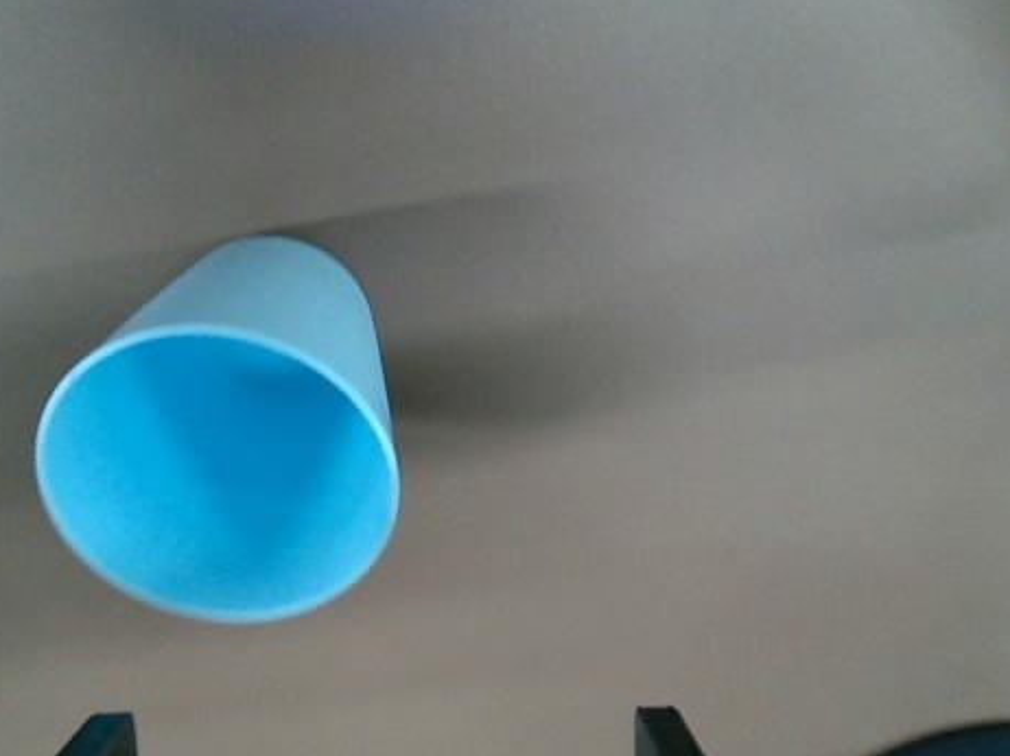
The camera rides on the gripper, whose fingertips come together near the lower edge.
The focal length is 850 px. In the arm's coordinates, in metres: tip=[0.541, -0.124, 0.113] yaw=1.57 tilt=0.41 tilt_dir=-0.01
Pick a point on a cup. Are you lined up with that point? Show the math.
Cup: at (217, 473)
Going straight down, the gripper lands at: (407, 411)
Gap right in the picture ~ -0.051 m
Gap up in the picture ~ 0.002 m
Picture right, in the arm's axes = (cos(yaw), sin(yaw)) = (cos(1.57), sin(1.57)) = (0.001, 1.000)
Picture up, in the arm's axes = (-sin(yaw), cos(yaw)) = (-1.000, 0.001)
Move = gap right * picture right + gap up * picture up = -0.051 * (0.001, 1.000) + 0.002 * (-1.000, 0.001) = (-0.002, -0.051) m
New position = tip + move = (0.541, -0.124) + (-0.002, -0.051) = (0.539, -0.175) m
Length of the move = sqrt((-0.002)**2 + (-0.051)**2) = 0.051 m
Lined up (within 0.02 m)? 0.051 >= 0.02, so no
